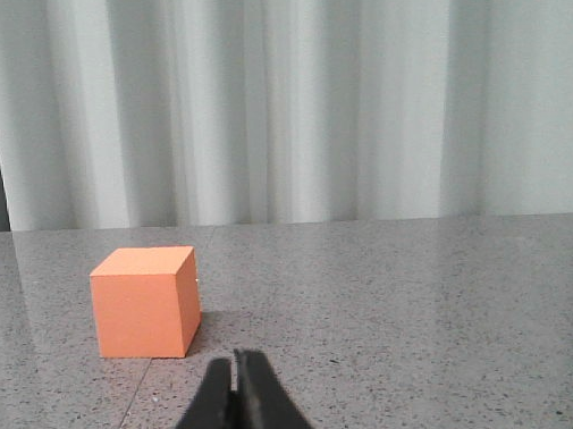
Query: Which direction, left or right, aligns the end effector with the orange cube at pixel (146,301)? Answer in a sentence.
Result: From the hand's current position, the orange cube at pixel (146,301) is to the left.
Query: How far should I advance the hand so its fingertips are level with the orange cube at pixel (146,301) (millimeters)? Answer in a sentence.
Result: The forward distance from the fingertips along the approach axis to the orange cube at pixel (146,301) is 243 mm.
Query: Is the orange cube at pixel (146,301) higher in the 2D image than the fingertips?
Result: Yes.
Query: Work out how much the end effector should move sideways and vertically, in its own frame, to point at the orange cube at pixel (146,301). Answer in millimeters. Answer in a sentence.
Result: To center the orange cube at pixel (146,301) on the tool axis, the gripper moves 60 mm left and 99 mm down.
